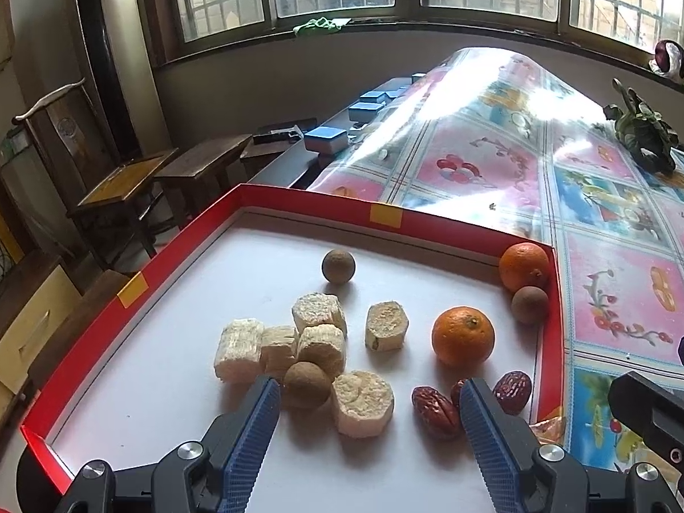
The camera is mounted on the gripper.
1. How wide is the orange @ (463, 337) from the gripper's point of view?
~3.3 cm
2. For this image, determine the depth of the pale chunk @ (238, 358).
~15.8 cm
